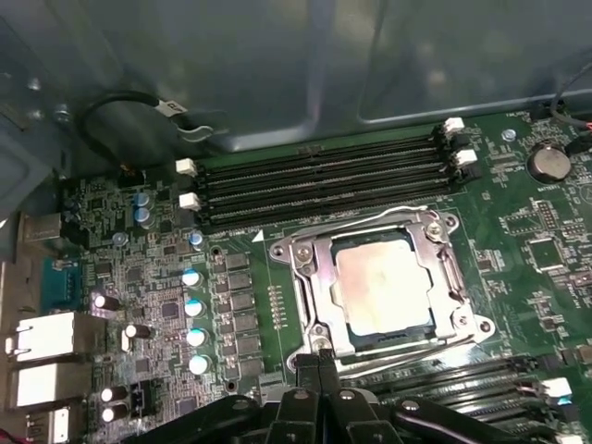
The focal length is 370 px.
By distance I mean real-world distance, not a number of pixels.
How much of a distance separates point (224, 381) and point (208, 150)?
0.122 metres

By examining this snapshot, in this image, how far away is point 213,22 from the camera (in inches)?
5.33

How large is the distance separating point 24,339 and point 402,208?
0.184 m

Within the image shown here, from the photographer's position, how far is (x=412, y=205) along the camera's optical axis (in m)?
0.198

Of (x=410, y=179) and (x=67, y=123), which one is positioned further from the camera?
(x=410, y=179)

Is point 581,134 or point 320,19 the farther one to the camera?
point 581,134

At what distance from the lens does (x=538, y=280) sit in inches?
7.40

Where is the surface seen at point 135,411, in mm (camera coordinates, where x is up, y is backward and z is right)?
(-81, -159, -69)

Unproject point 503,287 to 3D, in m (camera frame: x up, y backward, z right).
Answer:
(-0.031, -0.187, 0.107)

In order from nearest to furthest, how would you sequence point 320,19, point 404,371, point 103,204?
point 320,19, point 404,371, point 103,204

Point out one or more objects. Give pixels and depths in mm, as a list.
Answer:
- chip (383, 282): 179 mm

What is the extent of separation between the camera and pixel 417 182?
204 millimetres

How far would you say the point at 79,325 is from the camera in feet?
0.514

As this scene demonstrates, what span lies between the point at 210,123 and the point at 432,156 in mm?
123

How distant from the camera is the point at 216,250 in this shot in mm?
192

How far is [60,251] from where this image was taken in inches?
7.26

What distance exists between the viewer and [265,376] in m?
0.172

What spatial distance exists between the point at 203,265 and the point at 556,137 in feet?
0.716
